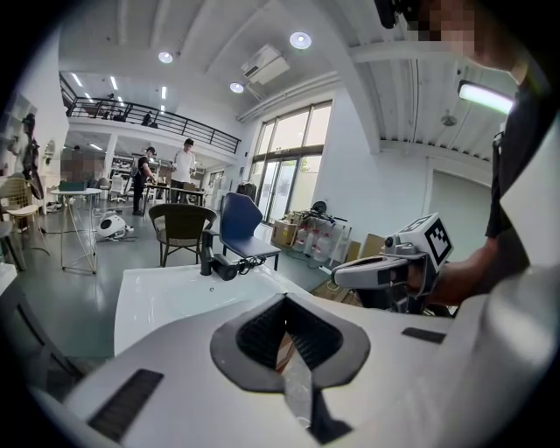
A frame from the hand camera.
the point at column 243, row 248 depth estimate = 1.0 metres.
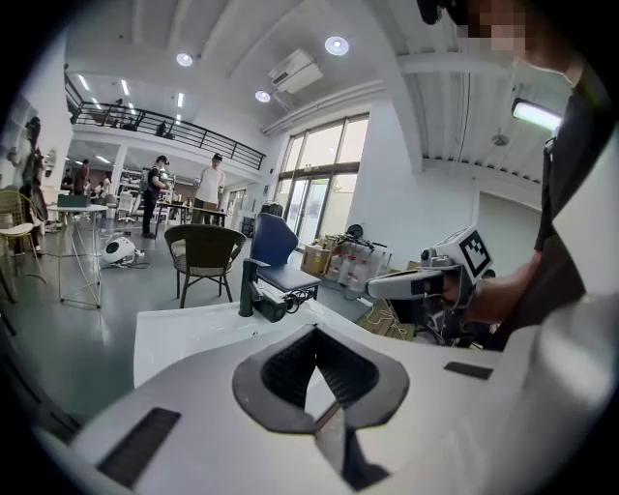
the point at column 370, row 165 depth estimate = 2.8 metres.
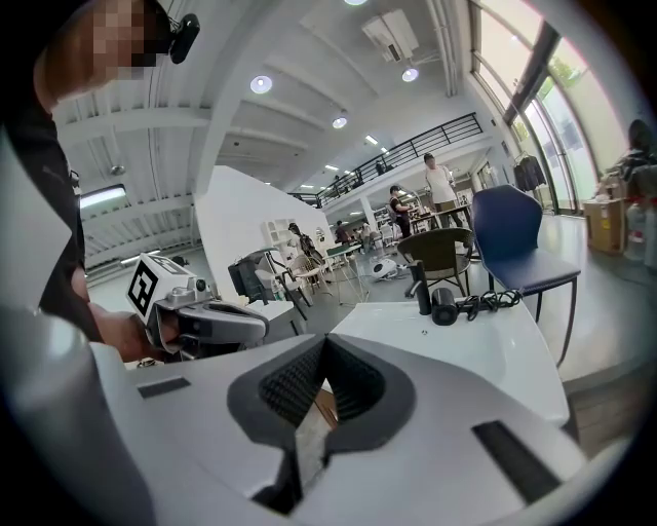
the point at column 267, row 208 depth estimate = 3.9 metres.
